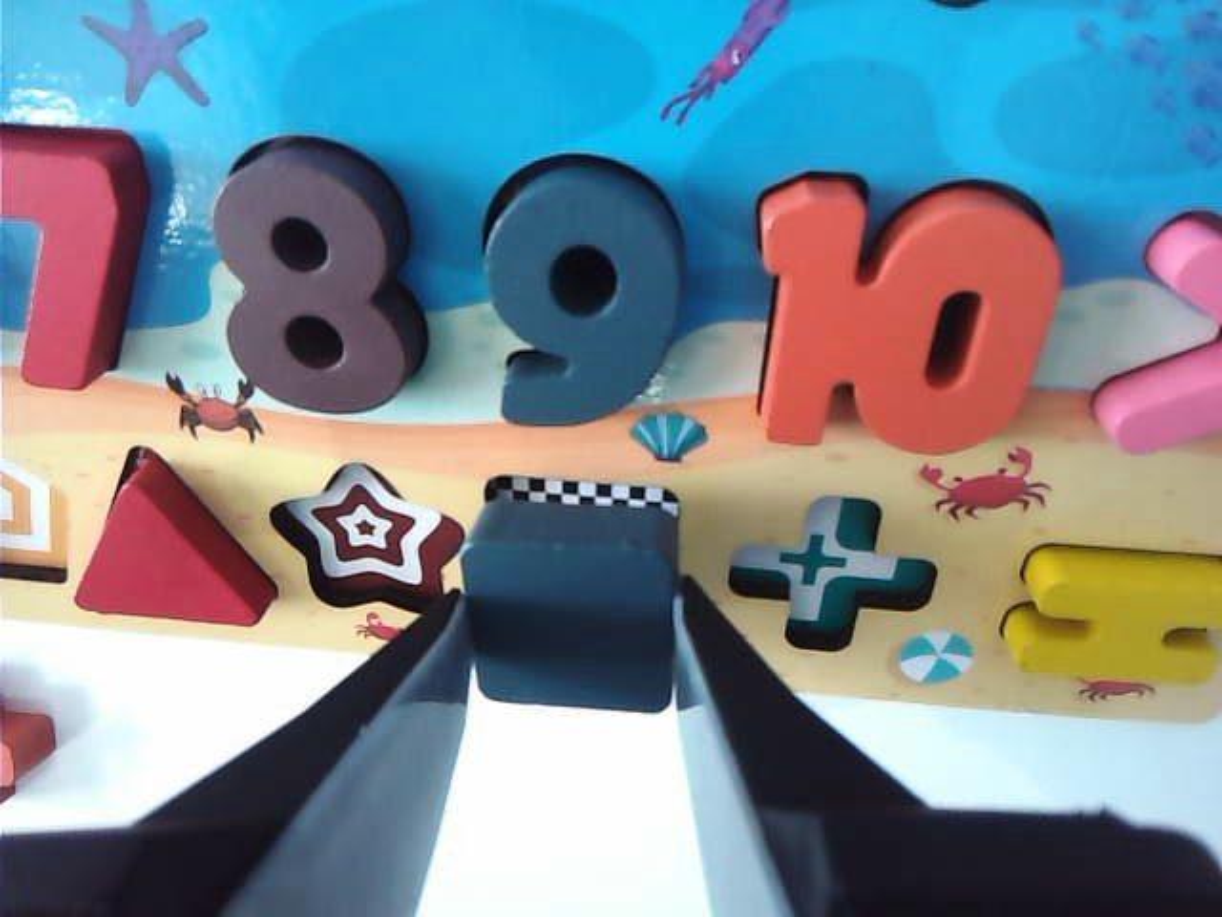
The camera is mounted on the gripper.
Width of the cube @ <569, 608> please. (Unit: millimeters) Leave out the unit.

32

